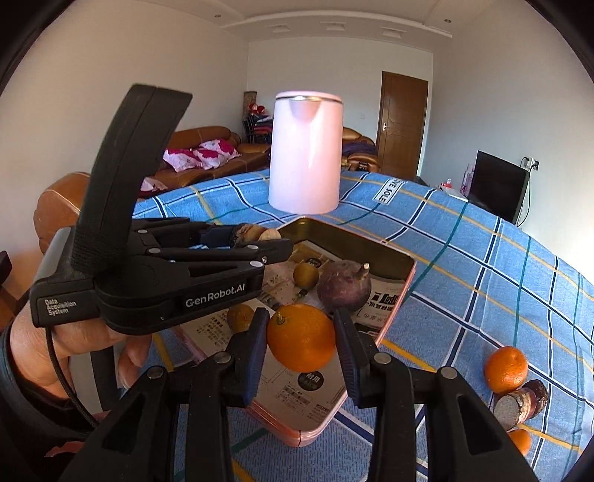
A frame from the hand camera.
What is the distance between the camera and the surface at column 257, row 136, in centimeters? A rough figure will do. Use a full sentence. The depth of the surface at column 257, row 136 is 353 centimeters.
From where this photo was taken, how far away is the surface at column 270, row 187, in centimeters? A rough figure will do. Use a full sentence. Looking through the camera, the surface at column 270, row 187 is about 41 centimeters away.
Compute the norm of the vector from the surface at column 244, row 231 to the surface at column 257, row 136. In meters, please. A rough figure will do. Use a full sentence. The surface at column 244, row 231 and the surface at column 257, row 136 are 3.99 meters apart.
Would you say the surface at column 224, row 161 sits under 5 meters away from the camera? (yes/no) yes
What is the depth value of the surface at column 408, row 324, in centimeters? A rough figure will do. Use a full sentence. From the viewpoint of this photo, the surface at column 408, row 324 is 20 centimeters away.
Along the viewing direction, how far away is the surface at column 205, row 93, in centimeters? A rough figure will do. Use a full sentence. The camera sees the surface at column 205, row 93 at a depth of 268 centimeters.
